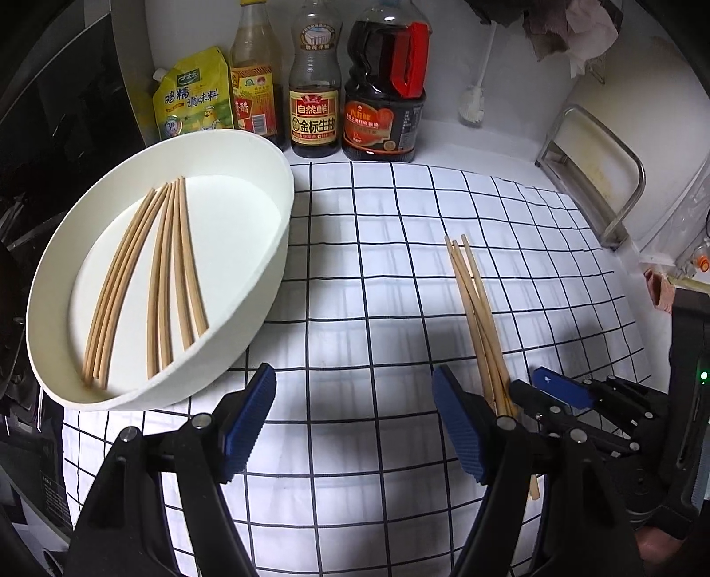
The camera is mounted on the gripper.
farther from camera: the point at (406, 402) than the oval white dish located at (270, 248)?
Yes

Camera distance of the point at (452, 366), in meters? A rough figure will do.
0.20 meters

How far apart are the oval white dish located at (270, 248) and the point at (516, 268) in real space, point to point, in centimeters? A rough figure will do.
25 centimeters

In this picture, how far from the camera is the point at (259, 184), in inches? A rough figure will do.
10 inches

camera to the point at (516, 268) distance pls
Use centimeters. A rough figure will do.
26 centimeters

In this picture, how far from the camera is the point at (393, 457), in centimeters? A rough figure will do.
16 centimeters

